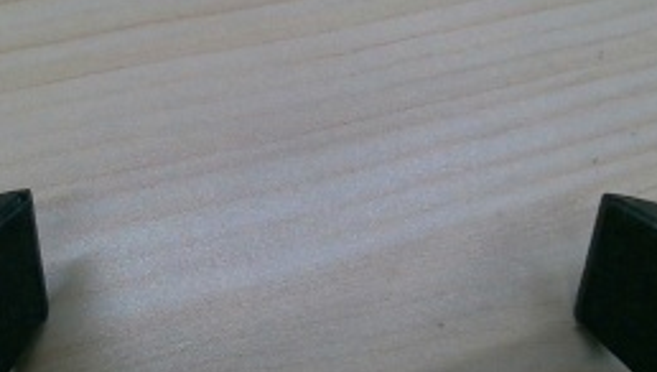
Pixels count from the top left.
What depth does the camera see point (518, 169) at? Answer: Somewhere near 12.1 cm.
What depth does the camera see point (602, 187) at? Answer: Somewhere near 12.2 cm.
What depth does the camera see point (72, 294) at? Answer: Somewhere near 10.0 cm.
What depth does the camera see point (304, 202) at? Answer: Somewhere near 11.3 cm.
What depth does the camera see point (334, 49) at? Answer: Somewhere near 12.9 cm.
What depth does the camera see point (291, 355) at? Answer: Somewhere near 10.1 cm.
